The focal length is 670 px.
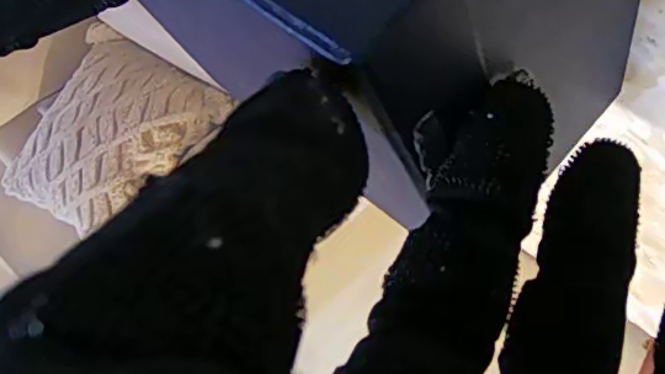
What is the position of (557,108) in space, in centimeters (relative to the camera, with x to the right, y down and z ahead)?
(6.3, -2.2, 18.0)

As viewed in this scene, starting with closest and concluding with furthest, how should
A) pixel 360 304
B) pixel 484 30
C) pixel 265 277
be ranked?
1. pixel 265 277
2. pixel 484 30
3. pixel 360 304

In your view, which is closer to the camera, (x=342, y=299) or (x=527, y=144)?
(x=527, y=144)

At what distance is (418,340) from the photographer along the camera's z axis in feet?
0.37

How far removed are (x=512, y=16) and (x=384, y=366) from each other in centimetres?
6.9

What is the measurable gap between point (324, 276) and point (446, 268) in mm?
402

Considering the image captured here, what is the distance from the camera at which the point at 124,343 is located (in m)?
0.07

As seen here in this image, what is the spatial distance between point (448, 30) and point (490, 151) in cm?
2.5

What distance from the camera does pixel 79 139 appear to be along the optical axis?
62.3 centimetres

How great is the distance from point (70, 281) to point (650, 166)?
0.23 metres

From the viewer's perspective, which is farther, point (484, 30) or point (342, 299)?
point (342, 299)

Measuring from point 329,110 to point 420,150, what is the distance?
38 mm

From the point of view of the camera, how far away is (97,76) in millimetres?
668

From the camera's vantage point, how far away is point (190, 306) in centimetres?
7.1

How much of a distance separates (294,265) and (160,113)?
1.823 feet

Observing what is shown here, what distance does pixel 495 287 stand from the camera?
11.8 centimetres

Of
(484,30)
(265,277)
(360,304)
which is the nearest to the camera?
(265,277)

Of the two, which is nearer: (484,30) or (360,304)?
(484,30)

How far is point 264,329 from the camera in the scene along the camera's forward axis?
74 mm

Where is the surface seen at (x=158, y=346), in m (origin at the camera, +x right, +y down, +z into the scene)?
(-0.015, 0.015, 0.069)

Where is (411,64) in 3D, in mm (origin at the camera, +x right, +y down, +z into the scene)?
(13, -20, 108)

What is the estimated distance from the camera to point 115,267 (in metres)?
0.07

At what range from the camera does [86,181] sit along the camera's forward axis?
1.938ft
